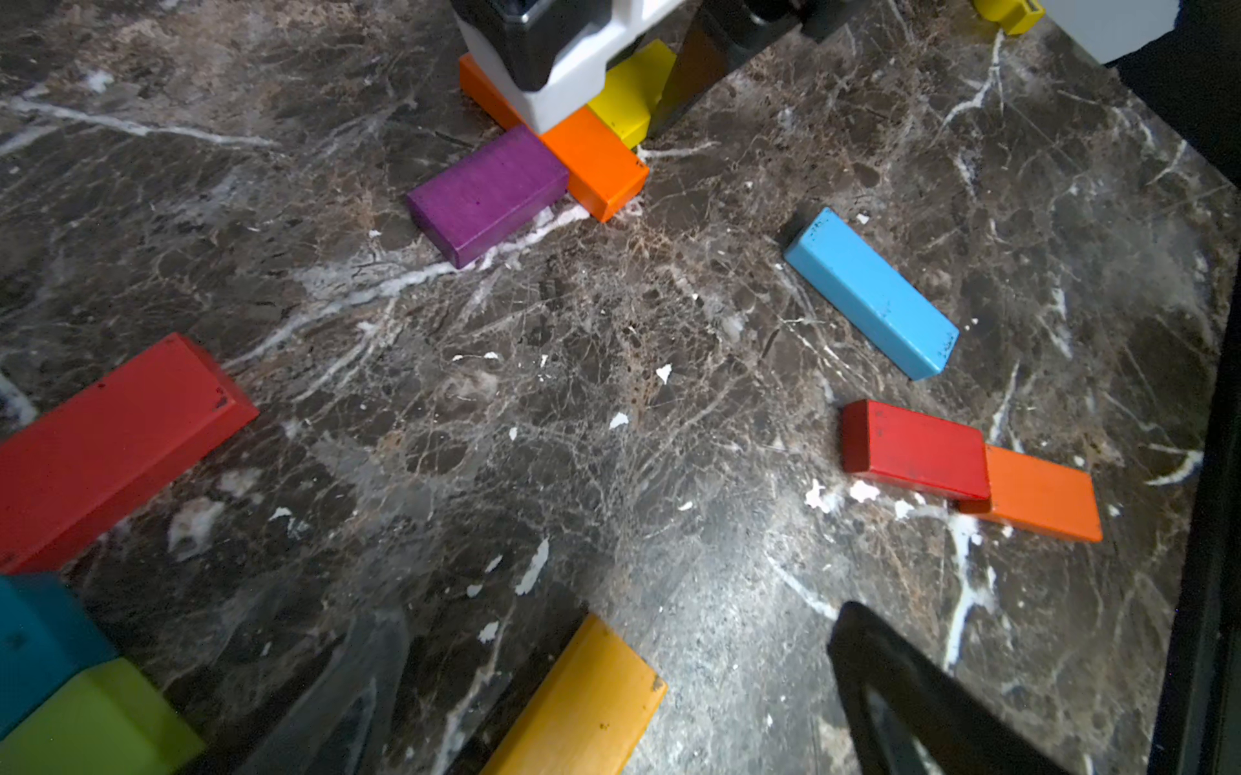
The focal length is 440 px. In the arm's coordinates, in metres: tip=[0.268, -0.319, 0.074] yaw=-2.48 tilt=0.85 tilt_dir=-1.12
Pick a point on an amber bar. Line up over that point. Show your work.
Amber bar: at (576, 699)
Where the gripper would land: (569, 595)
Gap right in the picture ≈ 0.001 m
Gap up in the picture ≈ -0.025 m
Picture right, in the arm's axes = (cos(yaw), sin(yaw)) = (cos(-2.48), sin(-2.48)) = (-0.789, -0.614)
Picture up, in the arm's axes = (-sin(yaw), cos(yaw)) = (0.614, -0.789)
Move = gap right × picture right + gap up × picture up = 0.001 × (-0.789, -0.614) + (-0.025) × (0.614, -0.789) = (-0.016, 0.019) m
New position = tip + move = (0.268, -0.319) + (-0.016, 0.019) = (0.252, -0.300) m
Distance to move = √((-0.016)² + 0.019²) = 0.025 m
Lined up before the move (within 0.02 m)? 0.025 ≥ 0.02, so no
